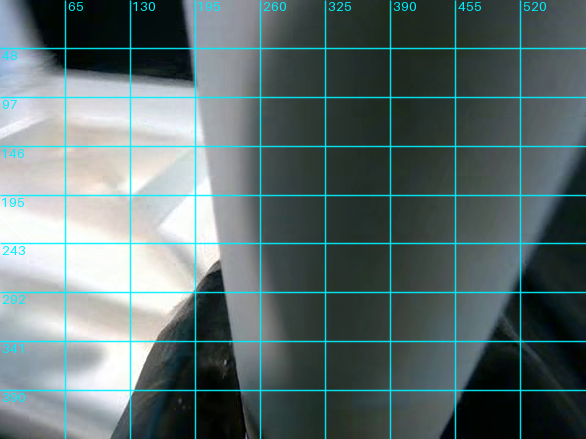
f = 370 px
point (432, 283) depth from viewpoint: 0.064 meters
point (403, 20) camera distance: 0.049 meters
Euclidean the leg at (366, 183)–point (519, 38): 0.029 meters
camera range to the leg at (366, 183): 0.058 meters
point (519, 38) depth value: 0.051 meters
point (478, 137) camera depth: 0.056 meters
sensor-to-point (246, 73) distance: 0.061 meters
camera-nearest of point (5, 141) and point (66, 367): Point (66, 367)
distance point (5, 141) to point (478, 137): 0.380 meters
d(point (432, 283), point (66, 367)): 0.159 meters
